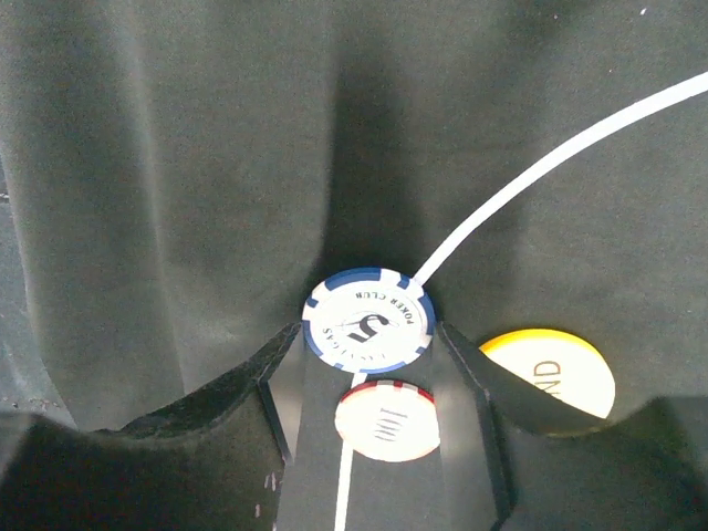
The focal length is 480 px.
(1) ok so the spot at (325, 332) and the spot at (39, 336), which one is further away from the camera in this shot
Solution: the spot at (39, 336)
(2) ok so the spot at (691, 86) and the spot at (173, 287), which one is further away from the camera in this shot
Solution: the spot at (173, 287)
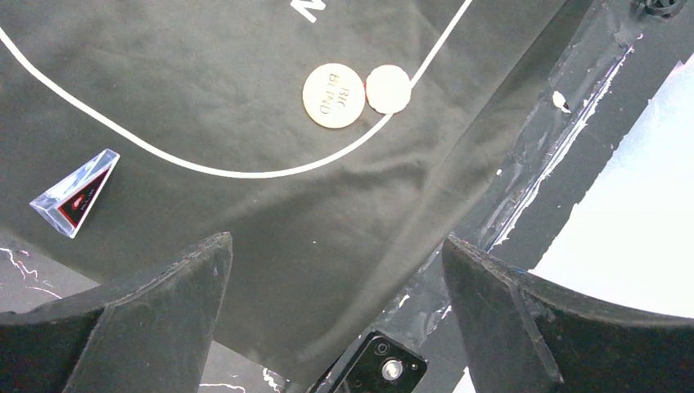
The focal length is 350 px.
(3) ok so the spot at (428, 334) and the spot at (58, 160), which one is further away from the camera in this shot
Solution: the spot at (428, 334)
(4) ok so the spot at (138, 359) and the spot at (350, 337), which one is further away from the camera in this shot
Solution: the spot at (350, 337)
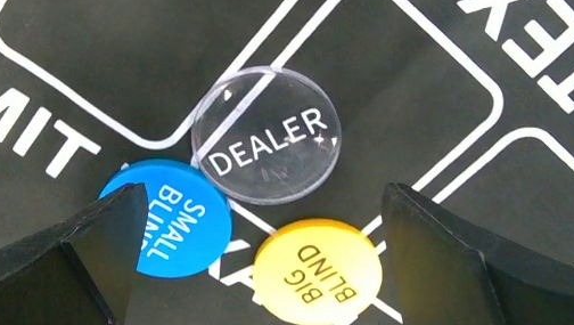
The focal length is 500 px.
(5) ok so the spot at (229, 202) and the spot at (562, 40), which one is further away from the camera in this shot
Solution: the spot at (229, 202)
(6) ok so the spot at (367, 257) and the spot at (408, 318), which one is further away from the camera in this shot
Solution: the spot at (367, 257)
